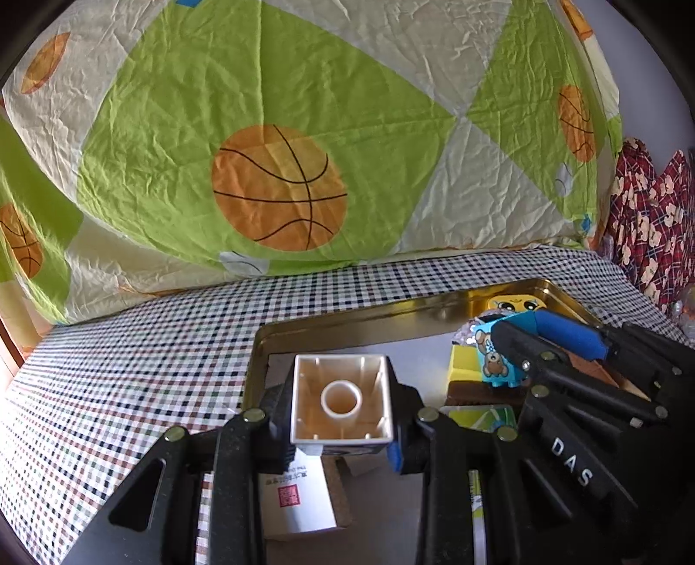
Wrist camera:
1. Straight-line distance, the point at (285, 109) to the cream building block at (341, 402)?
29.2 cm.
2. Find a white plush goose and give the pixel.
I can't spot any white plush goose.
